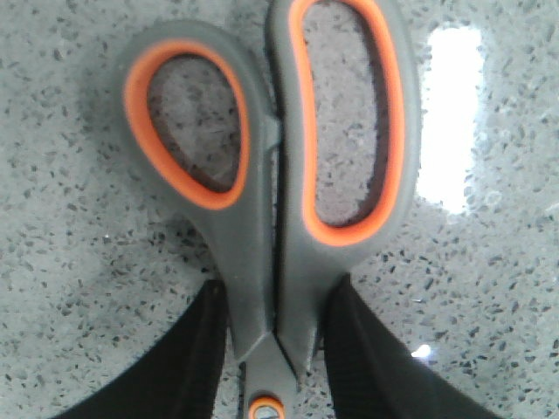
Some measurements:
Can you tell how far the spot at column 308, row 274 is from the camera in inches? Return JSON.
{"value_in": 4.3}

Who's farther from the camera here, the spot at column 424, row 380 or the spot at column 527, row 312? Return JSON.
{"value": "spot at column 527, row 312"}

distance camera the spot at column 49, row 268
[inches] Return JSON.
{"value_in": 5.1}

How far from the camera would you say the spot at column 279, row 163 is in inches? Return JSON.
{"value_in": 4.2}

